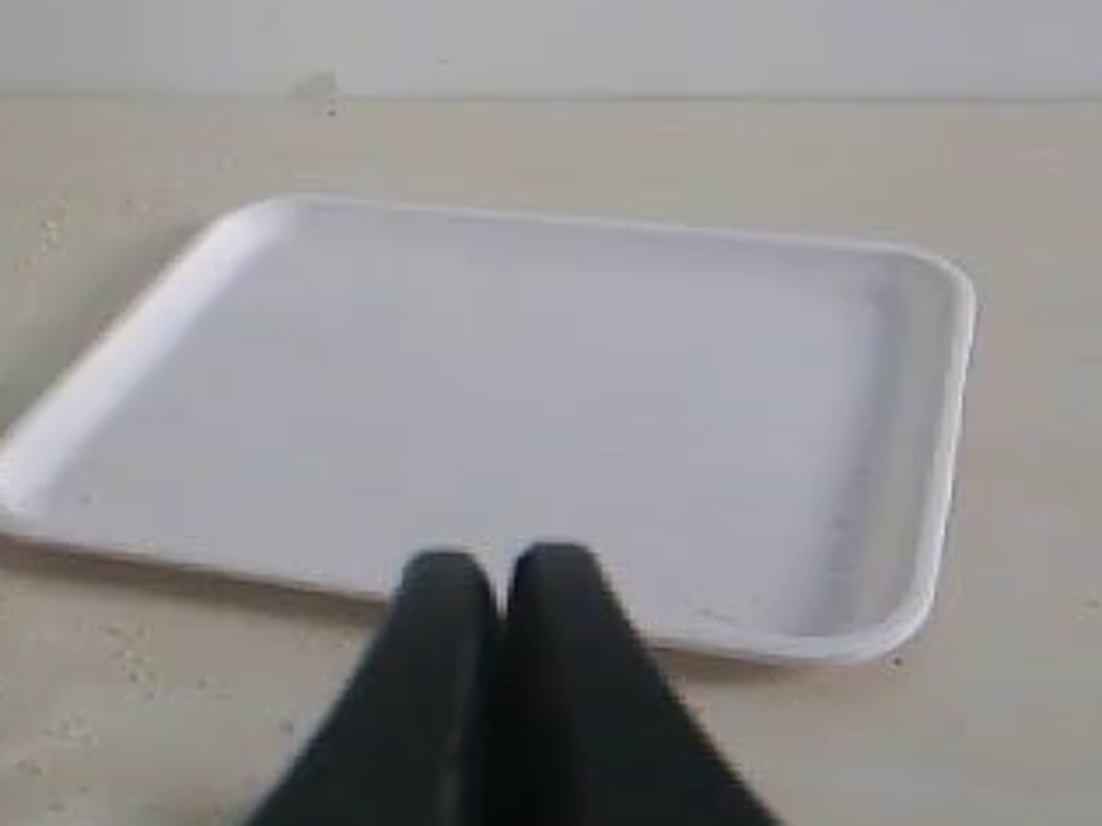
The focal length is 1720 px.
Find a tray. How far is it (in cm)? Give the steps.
Location: (351, 386)
Edges: (82, 354), (952, 469)
Apparent size = √((952 − 82)² + (469 − 354)²) = 878 px
Physical size ≈ 26.1 cm
Distance from the camera = focal length × physical size ÷ apparent size = 1720 × 26.1 ÷ 878 = 51.1 cm
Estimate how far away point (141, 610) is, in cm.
44.3
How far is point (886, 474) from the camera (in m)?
0.465
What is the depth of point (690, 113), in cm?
68.4
